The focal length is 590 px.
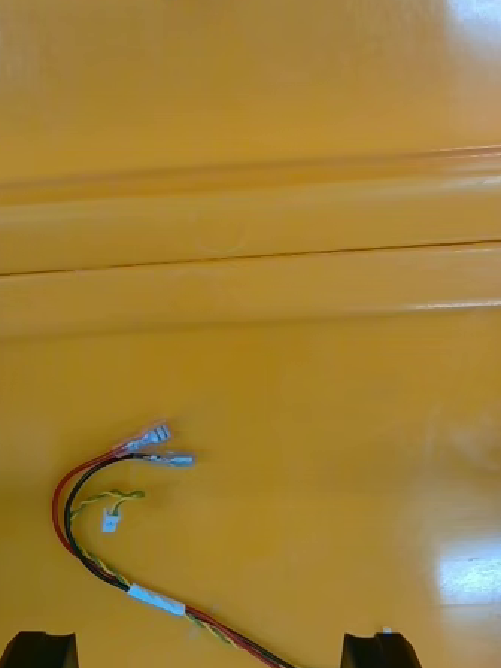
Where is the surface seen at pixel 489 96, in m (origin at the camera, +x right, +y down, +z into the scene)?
(0.073, -0.072, 0.188)

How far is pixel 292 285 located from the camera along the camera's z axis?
5.31 inches

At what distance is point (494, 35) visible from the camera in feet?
0.601

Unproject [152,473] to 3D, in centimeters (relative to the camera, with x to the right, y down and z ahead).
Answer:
(-3.6, 5.2, 21.6)

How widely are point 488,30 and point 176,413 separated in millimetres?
156

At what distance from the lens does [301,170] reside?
189 mm

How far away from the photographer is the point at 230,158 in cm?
18.8

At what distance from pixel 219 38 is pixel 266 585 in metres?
0.197

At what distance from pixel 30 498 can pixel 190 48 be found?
6.54 inches

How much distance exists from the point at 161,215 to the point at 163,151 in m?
0.066

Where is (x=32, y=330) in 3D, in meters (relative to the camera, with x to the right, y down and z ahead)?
(-0.051, -0.001, 0.135)

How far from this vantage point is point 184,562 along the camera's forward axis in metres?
0.227

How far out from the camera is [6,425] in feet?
0.683

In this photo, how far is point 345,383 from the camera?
0.211 m

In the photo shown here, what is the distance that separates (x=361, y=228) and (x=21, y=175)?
115 mm

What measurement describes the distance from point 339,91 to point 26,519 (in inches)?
7.38

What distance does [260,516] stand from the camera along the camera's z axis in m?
0.223

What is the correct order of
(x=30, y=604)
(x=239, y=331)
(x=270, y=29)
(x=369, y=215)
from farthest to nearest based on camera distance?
1. (x=30, y=604)
2. (x=239, y=331)
3. (x=270, y=29)
4. (x=369, y=215)

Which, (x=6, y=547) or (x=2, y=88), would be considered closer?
(x=2, y=88)

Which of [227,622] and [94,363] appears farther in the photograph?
[227,622]

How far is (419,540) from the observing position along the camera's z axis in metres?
0.230

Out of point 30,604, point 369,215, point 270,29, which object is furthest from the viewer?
point 30,604
